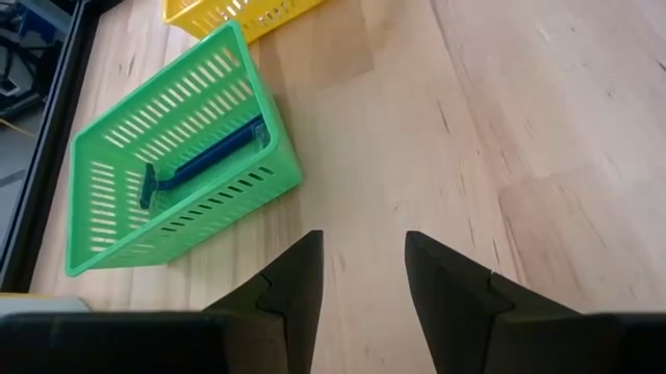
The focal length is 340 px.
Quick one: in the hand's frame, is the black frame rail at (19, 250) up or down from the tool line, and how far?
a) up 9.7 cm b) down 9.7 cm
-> b
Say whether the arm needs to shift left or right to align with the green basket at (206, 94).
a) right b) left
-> b
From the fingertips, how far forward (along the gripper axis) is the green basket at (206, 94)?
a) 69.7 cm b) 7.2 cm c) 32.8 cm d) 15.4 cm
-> d
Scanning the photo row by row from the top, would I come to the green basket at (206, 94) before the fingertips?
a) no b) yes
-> b
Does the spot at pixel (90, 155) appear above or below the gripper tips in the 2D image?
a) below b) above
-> b
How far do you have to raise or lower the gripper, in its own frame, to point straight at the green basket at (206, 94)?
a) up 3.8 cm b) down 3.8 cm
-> a
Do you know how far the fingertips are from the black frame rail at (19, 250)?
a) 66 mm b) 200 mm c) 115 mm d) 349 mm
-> d
